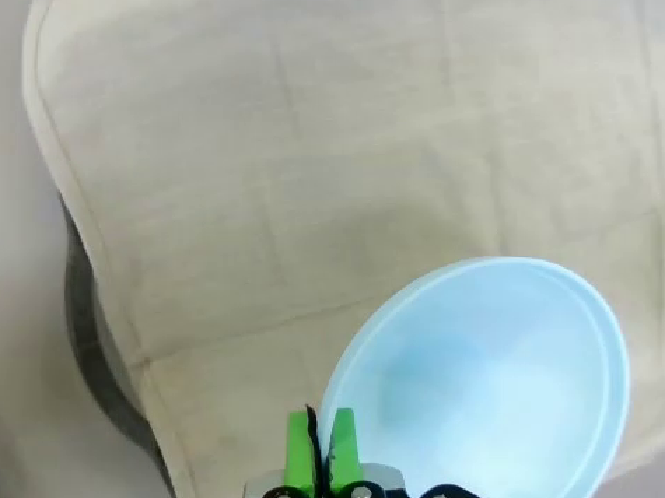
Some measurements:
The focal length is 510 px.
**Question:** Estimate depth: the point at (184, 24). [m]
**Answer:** 0.201 metres.

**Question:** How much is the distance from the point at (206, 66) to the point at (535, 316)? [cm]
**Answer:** 16.6 centimetres.

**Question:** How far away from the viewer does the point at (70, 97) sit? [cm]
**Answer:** 19.5 centimetres.

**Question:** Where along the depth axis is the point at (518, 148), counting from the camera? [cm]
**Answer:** 24.2 centimetres.

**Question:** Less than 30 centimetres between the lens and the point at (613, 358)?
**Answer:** Yes.

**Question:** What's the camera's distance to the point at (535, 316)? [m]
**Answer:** 0.149 metres.

